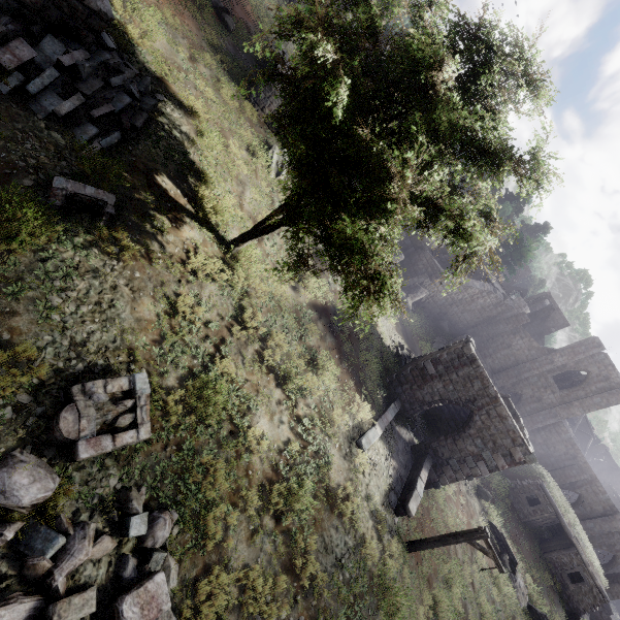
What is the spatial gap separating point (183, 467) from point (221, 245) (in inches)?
282

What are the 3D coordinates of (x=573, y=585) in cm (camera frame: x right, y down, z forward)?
(1936, 2024, 2464)

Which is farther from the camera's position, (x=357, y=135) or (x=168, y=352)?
(x=168, y=352)

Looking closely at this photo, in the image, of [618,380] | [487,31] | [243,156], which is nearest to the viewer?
[487,31]

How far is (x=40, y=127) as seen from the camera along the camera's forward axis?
803cm

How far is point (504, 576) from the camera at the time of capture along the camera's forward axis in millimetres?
21180

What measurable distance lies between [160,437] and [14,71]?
9324 millimetres

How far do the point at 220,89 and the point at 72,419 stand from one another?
1628cm

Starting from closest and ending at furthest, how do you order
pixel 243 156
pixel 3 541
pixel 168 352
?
1. pixel 3 541
2. pixel 168 352
3. pixel 243 156

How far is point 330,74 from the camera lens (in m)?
6.58

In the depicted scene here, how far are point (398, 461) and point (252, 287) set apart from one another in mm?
10973

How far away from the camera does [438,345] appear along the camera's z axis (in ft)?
101

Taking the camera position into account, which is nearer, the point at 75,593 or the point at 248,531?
the point at 75,593

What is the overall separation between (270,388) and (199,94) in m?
13.2

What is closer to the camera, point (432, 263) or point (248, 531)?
point (248, 531)

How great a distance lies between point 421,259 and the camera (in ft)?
104

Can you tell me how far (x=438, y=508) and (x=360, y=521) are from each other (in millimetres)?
10002

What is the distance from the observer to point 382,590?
35.5 feet

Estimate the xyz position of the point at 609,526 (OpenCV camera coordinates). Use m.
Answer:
(26.89, 19.44, 29.98)

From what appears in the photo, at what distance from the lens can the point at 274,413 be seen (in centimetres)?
1092

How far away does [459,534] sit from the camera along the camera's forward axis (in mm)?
12965

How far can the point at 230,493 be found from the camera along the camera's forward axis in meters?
8.53

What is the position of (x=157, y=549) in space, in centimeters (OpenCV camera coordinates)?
(-300, 471, 661)
